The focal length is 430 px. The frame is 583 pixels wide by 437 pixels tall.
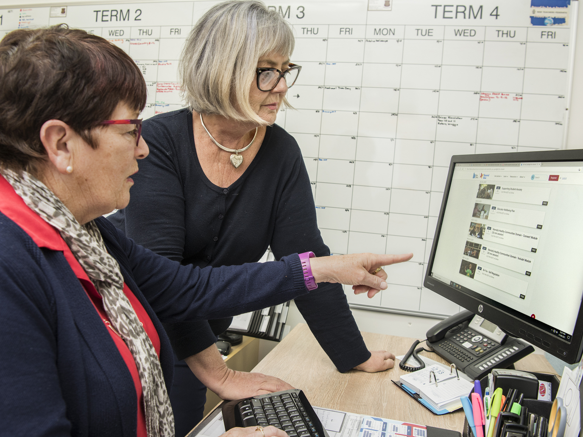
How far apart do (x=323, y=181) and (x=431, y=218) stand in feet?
1.64

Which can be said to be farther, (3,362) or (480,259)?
(480,259)

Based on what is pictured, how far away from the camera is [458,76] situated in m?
1.82

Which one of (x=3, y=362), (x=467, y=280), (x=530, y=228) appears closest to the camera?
(x=3, y=362)

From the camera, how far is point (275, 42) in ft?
3.63

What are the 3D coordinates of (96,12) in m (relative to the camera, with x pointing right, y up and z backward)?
(-0.98, 1.03, -2.15)

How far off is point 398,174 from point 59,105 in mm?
1527

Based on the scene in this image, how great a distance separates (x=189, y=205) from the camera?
1073mm

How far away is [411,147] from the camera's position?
6.13 ft

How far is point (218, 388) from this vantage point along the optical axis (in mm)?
944

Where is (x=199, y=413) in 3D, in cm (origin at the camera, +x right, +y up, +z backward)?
(-27, -58, -127)

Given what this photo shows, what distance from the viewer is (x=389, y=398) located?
0.95m

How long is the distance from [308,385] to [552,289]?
0.55 metres

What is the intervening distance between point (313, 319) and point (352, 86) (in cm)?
117

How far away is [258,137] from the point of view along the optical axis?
119cm

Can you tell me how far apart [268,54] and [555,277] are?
823mm

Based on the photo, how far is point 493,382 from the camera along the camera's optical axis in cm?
81

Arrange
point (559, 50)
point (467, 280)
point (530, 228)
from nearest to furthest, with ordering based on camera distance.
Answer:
point (530, 228), point (467, 280), point (559, 50)

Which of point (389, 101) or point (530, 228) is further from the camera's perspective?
point (389, 101)

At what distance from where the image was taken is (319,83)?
1.95 m

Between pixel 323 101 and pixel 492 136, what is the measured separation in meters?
0.72

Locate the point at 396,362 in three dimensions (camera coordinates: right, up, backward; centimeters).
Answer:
(28, -39, -116)

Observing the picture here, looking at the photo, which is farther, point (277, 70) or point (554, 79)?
point (554, 79)
